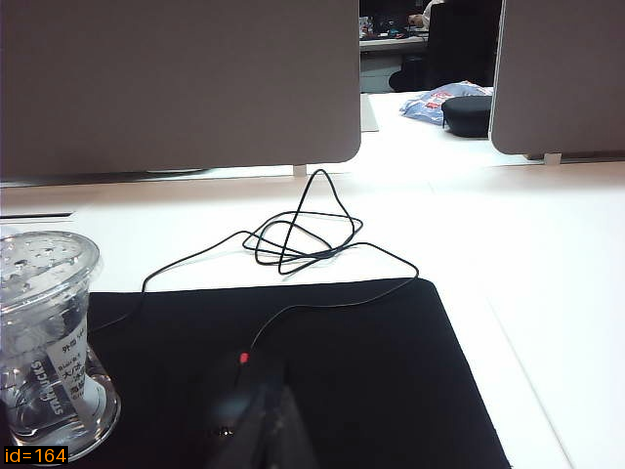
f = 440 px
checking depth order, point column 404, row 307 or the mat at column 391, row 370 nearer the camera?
the mat at column 391, row 370
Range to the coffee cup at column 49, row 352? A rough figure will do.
approx. 233 mm
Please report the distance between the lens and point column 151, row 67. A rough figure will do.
approx. 654 mm
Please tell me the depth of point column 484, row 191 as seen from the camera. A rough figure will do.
approx. 633 mm
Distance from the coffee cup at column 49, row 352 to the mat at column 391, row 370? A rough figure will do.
approx. 218 mm
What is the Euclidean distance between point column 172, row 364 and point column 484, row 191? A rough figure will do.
approx. 481 mm
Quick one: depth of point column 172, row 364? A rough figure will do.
approx. 343 mm
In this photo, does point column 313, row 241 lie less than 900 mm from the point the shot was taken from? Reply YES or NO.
YES
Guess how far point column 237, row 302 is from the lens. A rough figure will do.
approx. 414 mm
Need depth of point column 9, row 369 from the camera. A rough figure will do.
approx. 229 mm
